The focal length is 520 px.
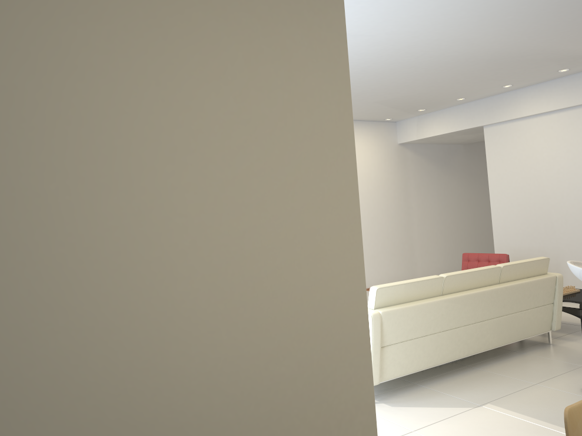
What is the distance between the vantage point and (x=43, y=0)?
1513mm

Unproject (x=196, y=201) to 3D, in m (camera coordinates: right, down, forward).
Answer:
(-0.32, -0.05, 1.75)

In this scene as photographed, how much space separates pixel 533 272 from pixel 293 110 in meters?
4.25

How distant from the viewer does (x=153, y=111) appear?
1.68 meters

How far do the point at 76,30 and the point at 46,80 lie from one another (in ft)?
0.61

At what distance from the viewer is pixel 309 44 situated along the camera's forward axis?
2007 millimetres

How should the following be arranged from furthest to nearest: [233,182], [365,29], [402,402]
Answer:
[365,29], [402,402], [233,182]

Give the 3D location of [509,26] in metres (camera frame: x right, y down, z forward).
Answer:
(2.10, -1.83, 4.89)

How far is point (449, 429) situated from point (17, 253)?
10.4 feet

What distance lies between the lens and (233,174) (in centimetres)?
182

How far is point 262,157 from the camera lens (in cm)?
188

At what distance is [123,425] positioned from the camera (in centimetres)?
161

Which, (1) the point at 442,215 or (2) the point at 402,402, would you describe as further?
(1) the point at 442,215

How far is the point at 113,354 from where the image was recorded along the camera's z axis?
1598mm

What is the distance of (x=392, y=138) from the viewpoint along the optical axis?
10006mm

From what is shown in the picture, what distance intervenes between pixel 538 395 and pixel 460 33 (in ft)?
10.9

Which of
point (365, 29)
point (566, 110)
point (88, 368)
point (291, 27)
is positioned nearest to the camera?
point (88, 368)

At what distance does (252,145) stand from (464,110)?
7632 millimetres

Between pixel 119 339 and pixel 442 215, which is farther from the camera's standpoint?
pixel 442 215

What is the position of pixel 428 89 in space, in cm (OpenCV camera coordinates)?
(198, -185, 739)

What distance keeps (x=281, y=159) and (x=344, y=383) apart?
0.89 m

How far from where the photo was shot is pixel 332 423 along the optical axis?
2009 millimetres

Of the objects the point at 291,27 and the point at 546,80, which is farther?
the point at 546,80
